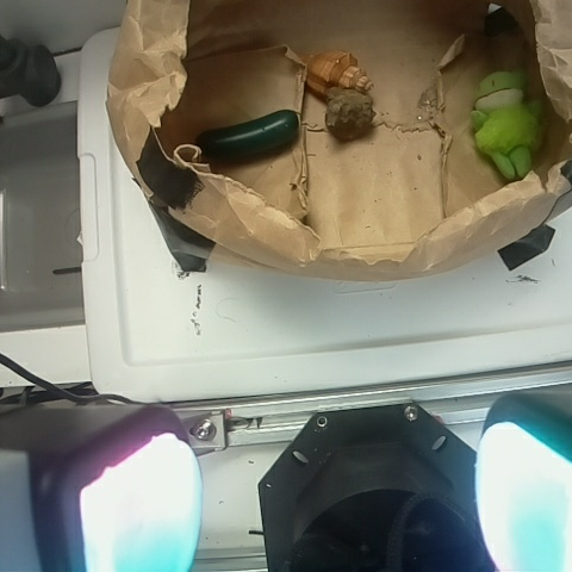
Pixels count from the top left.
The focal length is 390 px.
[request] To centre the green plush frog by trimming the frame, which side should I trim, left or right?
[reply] Left
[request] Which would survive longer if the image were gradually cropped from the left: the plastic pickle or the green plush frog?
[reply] The green plush frog
